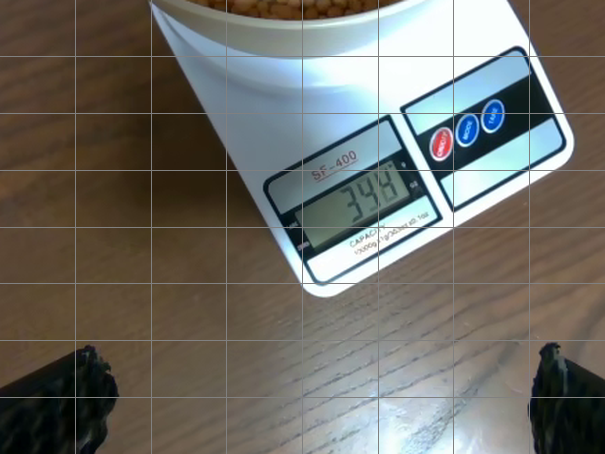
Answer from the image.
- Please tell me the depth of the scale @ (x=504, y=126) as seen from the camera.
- It's roughly 212 millimeters from the lens.
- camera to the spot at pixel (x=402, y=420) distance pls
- Roughly 217 millimeters from the viewpoint.
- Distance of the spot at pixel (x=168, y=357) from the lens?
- The depth is 219 millimeters.
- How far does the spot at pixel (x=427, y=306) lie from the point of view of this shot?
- Depth: 219 millimeters.
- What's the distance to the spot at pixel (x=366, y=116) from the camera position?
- Close to 210 millimeters.
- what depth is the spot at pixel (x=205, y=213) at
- I'd say 218 millimeters.
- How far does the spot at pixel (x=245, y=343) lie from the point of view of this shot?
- It's about 219 millimeters away.
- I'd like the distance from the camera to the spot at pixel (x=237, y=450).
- Its depth is about 219 millimeters.
